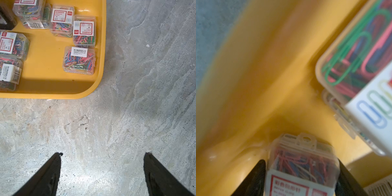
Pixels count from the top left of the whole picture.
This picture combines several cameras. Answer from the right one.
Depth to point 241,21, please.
around 3.8 inches
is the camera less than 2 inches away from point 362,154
no
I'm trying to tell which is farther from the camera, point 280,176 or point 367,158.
point 367,158
